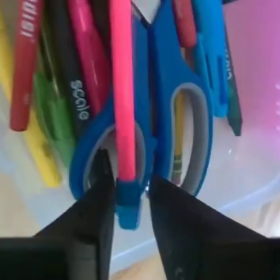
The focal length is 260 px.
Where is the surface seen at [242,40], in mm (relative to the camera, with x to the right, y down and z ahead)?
(52, -51, 139)

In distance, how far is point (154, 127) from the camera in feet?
0.390

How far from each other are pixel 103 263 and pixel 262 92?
12.2 centimetres

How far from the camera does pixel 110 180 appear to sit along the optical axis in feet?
0.321

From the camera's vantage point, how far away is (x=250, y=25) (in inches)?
5.20

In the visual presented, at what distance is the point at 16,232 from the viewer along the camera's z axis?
0.143m

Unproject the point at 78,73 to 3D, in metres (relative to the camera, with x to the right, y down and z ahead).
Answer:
(-0.026, -0.029, 0.108)

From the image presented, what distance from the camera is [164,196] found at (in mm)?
86

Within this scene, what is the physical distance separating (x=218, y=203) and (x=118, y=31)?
0.106 m

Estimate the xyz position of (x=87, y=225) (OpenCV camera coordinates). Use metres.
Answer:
(-0.013, 0.021, 0.062)

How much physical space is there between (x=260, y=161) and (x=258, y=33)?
0.073m

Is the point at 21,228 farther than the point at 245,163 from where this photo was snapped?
No

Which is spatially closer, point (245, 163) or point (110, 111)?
point (110, 111)

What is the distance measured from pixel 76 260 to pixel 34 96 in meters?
0.090

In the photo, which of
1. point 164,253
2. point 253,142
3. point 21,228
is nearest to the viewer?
point 164,253

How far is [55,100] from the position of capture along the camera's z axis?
0.111 metres

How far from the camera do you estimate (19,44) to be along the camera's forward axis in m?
0.091

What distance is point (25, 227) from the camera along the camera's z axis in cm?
14.4

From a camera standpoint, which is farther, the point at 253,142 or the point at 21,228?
the point at 253,142

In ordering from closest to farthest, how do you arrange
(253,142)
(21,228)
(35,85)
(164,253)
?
(164,253), (35,85), (21,228), (253,142)

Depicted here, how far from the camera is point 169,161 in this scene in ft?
0.410

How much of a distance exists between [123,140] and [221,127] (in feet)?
0.288

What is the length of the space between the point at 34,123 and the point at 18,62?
29 millimetres
